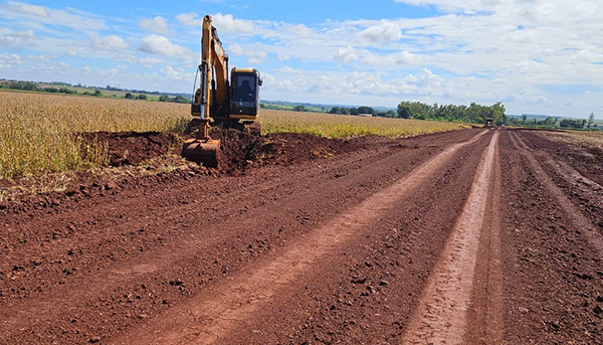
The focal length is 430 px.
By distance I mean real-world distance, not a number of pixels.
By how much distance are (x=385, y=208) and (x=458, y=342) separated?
4749mm

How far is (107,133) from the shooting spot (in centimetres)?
1261

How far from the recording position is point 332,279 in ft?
16.3

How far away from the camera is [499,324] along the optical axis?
13.6 ft

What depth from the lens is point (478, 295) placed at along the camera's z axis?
479 centimetres

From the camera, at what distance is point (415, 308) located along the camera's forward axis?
4.38 m

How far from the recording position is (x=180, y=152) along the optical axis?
40.4 feet

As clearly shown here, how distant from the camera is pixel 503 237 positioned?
7.04m

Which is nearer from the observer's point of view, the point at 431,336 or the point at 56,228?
the point at 431,336

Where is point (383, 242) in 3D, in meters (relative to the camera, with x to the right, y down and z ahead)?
(1.22, 1.04, 6.36)

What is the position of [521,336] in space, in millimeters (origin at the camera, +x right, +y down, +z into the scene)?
(2023, 1509, 3945)

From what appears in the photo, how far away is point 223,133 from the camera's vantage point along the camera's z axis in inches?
640

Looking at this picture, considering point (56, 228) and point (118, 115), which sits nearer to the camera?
point (56, 228)

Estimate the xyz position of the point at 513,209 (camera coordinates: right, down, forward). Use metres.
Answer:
(4.51, 0.79, 9.12)

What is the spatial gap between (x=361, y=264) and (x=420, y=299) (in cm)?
103

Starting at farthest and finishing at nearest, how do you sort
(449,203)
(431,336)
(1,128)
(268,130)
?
(268,130) → (1,128) → (449,203) → (431,336)

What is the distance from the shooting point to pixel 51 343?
3309mm

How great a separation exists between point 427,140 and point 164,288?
29.0 m

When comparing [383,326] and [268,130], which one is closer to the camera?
[383,326]

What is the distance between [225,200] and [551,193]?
28.3 feet

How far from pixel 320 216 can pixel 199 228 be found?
7.24ft

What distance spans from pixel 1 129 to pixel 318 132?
14.8 metres

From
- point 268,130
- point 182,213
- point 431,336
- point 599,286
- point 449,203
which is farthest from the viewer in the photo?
point 268,130
